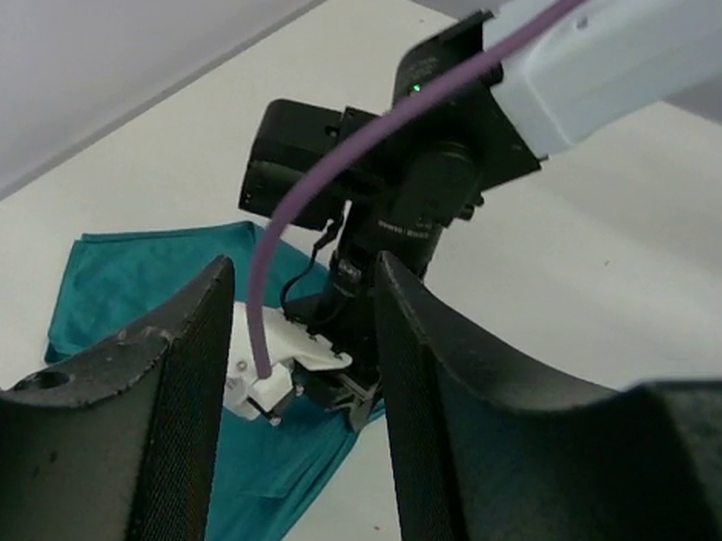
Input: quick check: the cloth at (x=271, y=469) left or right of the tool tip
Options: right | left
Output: left
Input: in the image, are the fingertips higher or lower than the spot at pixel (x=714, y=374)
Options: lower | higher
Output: higher
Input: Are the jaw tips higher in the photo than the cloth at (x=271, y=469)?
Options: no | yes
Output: yes
